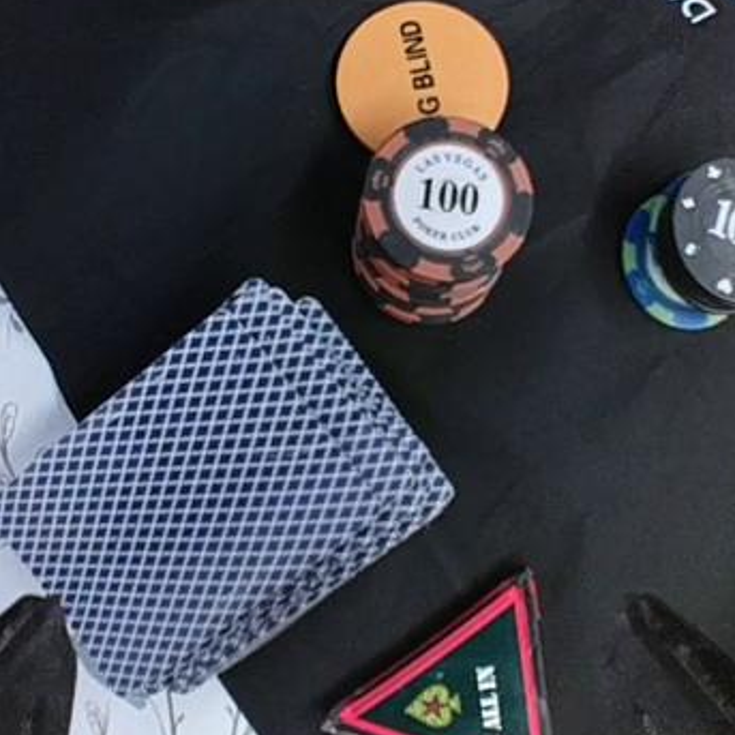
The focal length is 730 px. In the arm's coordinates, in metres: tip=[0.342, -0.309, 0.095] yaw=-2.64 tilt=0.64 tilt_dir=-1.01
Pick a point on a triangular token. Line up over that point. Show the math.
Triangular token: at (457, 708)
Where the gripper would land: (350, 556)
Gap right in the picture ~ 0.027 m
Gap up in the picture ~ -0.048 m
Picture right, in the arm's axes = (cos(yaw), sin(yaw)) = (cos(-2.64), sin(-2.64)) = (-0.877, -0.481)
Picture up, in the arm's axes = (-sin(yaw), cos(yaw)) = (0.481, -0.877)
Move = gap right * picture right + gap up * picture up = 0.027 * (-0.877, -0.481) + (-0.048) * (0.481, -0.877) = (-0.047, 0.029) m
Target = tip + move = (0.342, -0.309) + (-0.047, 0.029) = (0.295, -0.280) m
Distance to move = sqrt((-0.047)**2 + 0.029**2) = 0.055 m
Lined up before the move (within 0.02 m)? 0.055 >= 0.02, so no
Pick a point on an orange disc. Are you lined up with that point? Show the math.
Orange disc: at (418, 61)
Where the gripper would land: (350, 556)
Gap right in the picture ~ 0.020 m
Gap up in the picture ~ 0.129 m
Picture right, in the arm's axes = (cos(yaw), sin(yaw)) = (cos(-2.64), sin(-2.64)) = (-0.877, -0.481)
Picture up, in the arm's axes = (-sin(yaw), cos(yaw)) = (0.481, -0.877)
Move = gap right * picture right + gap up * picture up = 0.020 * (-0.877, -0.481) + 0.129 * (0.481, -0.877) = (0.045, -0.123) m
Target = tip + move = (0.342, -0.309) + (0.045, -0.123) = (0.387, -0.432) m
Distance to move = sqrt(0.045**2 + (-0.123)**2) = 0.131 m
Lined up (within 0.02 m)? 0.131 >= 0.02, so no
